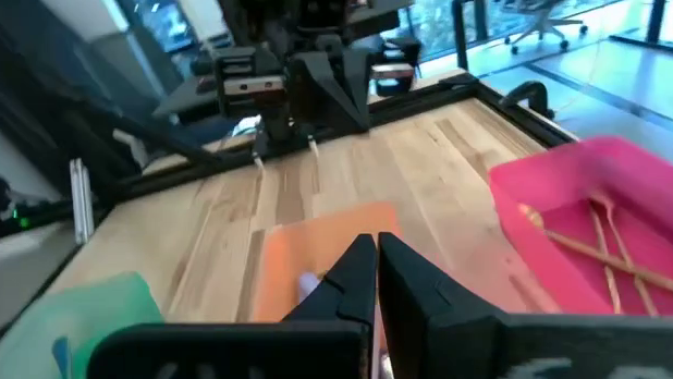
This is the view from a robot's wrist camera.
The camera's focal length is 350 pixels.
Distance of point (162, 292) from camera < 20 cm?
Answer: no
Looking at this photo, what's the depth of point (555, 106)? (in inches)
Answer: 86.8 in
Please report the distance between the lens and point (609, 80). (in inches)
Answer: 90.4 in
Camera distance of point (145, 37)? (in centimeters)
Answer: 228.1 cm
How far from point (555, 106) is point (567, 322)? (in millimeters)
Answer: 2621 mm
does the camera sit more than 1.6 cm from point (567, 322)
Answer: yes
